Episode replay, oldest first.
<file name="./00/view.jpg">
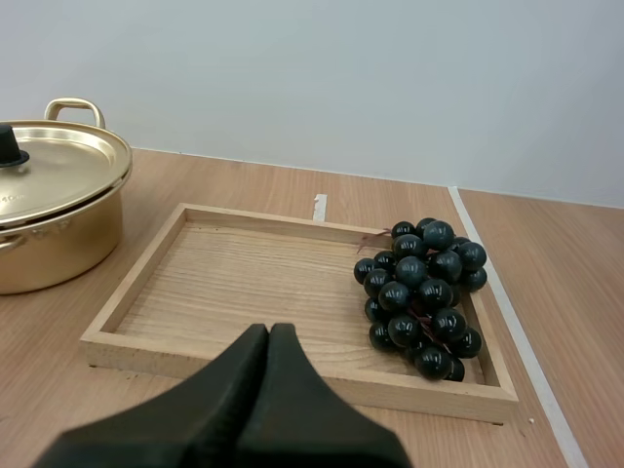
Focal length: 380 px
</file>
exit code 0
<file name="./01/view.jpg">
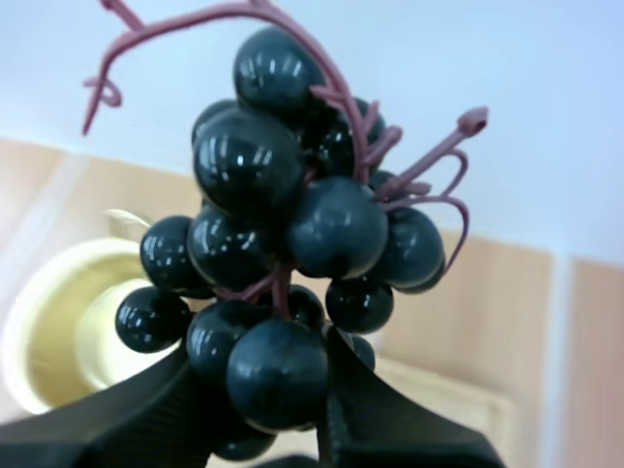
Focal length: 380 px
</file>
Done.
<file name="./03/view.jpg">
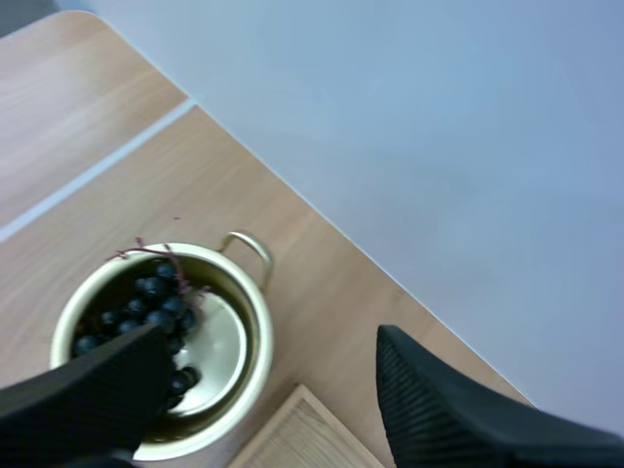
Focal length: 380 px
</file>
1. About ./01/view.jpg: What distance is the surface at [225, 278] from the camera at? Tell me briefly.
0.088 m from the camera.
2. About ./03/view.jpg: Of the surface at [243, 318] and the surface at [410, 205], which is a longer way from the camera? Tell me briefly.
Looks like the surface at [243, 318].
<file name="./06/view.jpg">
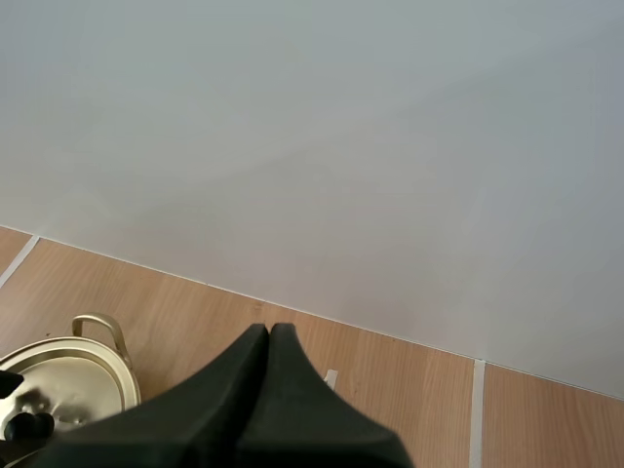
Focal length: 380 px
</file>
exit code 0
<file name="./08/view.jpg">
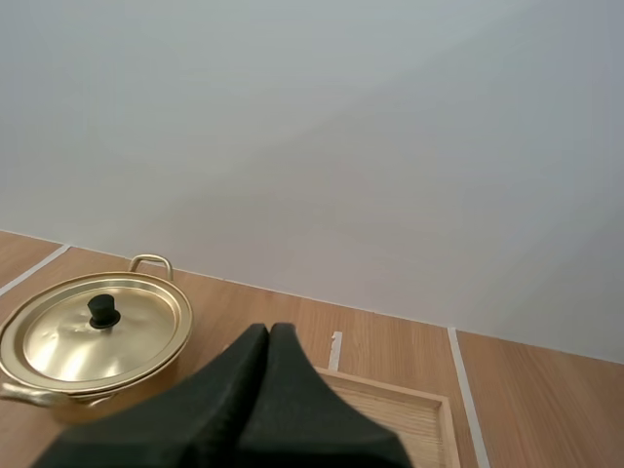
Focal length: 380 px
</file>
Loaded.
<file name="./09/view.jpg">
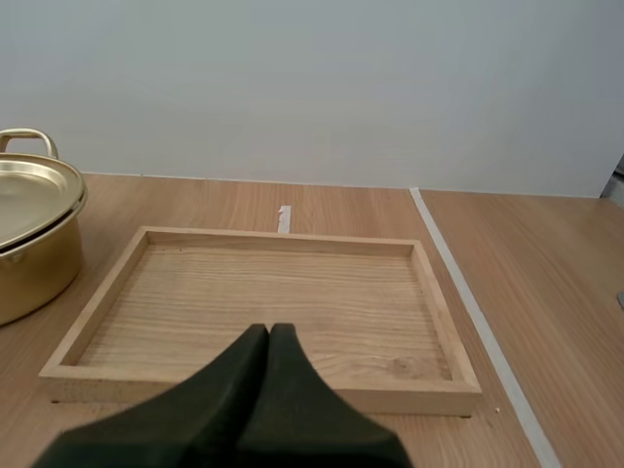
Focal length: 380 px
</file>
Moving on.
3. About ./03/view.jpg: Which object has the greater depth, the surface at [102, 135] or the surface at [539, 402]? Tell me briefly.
It's the surface at [102, 135].
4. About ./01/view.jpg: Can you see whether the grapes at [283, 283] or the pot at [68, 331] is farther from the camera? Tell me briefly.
That's the pot.
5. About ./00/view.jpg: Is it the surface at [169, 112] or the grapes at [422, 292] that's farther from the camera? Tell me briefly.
The surface at [169, 112] is the more distant one.
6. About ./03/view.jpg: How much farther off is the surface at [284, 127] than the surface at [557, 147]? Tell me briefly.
0.174 m farther.
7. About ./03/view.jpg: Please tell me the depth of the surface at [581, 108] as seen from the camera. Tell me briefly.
I'd say 0.161 m.
